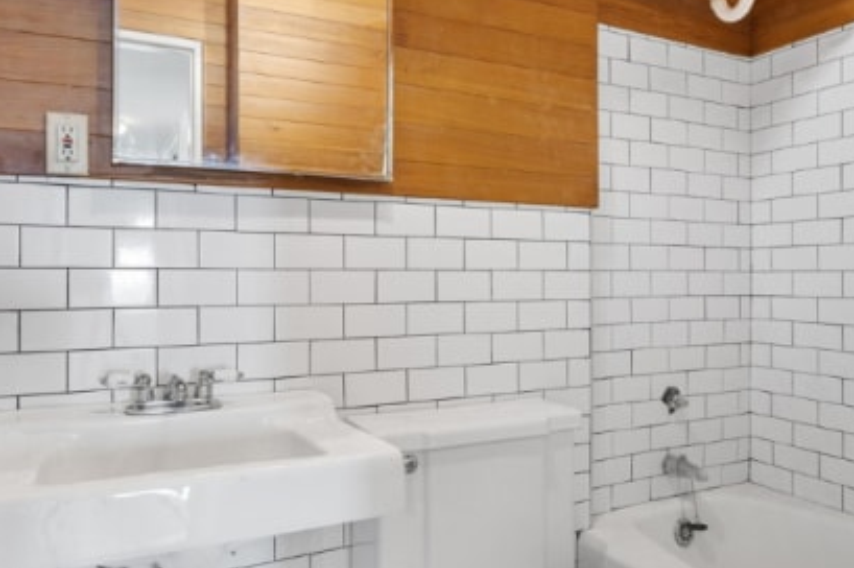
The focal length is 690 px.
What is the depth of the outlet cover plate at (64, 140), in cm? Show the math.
Endpoints: (67, 112), (67, 176)
Actual size ≈ 12.8 cm
Apparent size = 176 − 112 = 64 px
Depth = focal length × actual size / apparent size = 690 × 12.8 / 64 = 138.0 cm
